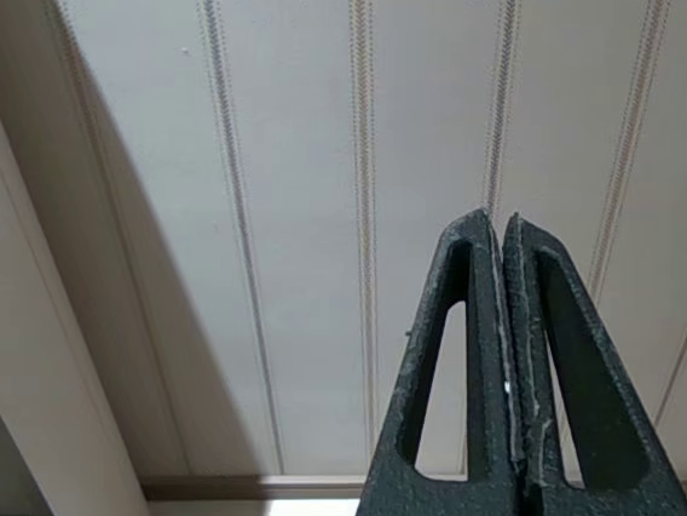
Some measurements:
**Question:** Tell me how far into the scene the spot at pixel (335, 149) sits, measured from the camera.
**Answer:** approximately 71.9 cm

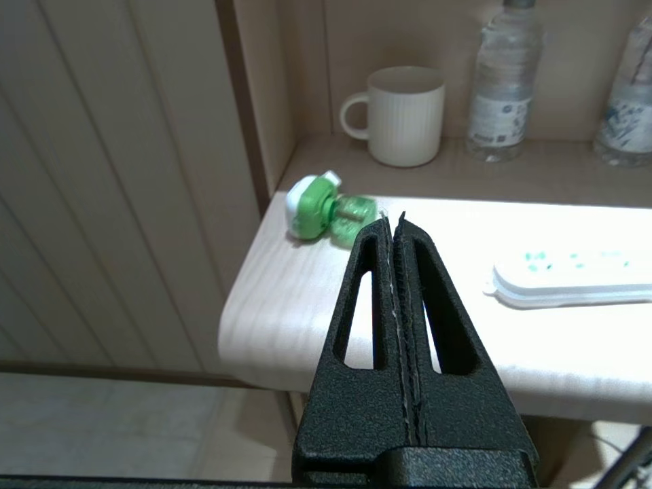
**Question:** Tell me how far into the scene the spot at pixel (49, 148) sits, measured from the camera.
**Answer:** approximately 77.2 cm

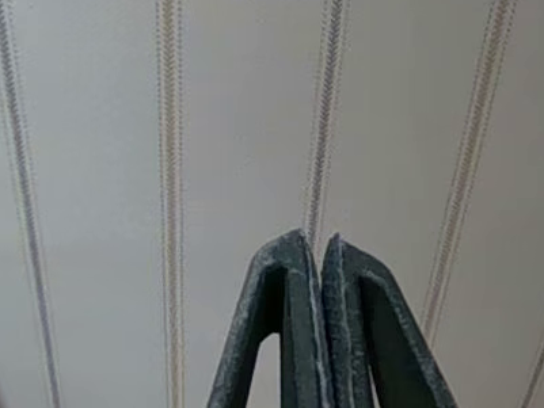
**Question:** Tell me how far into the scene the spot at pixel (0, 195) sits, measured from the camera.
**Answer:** approximately 73.7 cm

